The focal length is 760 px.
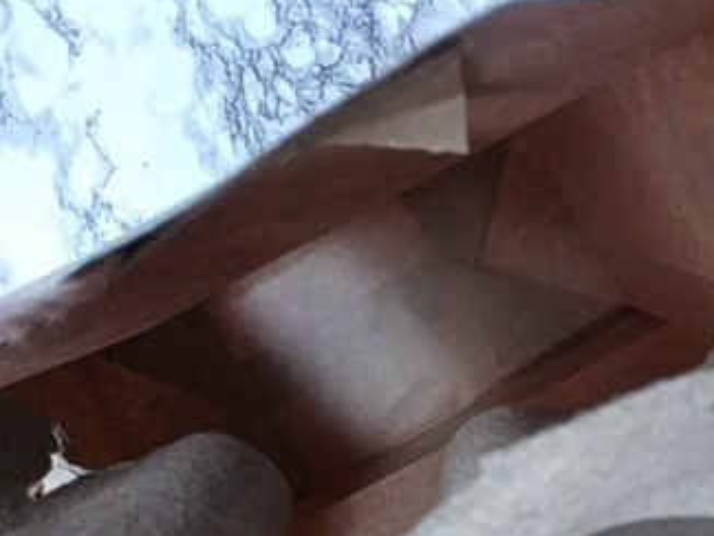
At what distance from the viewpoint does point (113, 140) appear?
1.618 ft

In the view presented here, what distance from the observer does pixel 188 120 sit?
1.621ft

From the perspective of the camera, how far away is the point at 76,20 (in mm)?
545

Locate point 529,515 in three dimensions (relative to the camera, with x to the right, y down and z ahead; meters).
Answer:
(0.012, 0.018, 0.052)

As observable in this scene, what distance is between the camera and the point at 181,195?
47.1 centimetres

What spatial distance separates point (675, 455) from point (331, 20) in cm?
50.3

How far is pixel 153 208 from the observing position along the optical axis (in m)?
0.469

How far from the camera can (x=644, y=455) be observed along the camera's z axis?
53mm

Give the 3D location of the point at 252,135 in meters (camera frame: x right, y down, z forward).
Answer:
(-0.068, -0.085, 0.484)

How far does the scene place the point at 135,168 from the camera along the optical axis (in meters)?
0.481

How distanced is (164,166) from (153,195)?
0.021 m

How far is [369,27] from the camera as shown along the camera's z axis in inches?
20.22

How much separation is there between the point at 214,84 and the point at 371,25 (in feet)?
0.382

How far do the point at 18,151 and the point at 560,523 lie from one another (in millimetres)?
522

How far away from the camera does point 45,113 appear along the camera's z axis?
509 mm

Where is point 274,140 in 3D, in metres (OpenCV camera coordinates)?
(-0.053, -0.081, 0.482)
